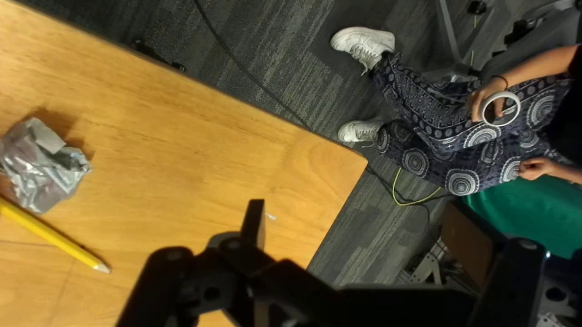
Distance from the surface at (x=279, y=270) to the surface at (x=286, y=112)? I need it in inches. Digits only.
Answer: 49.5
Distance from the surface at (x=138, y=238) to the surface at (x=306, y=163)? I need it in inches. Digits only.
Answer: 6.1
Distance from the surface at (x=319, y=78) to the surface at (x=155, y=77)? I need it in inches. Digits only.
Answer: 46.0
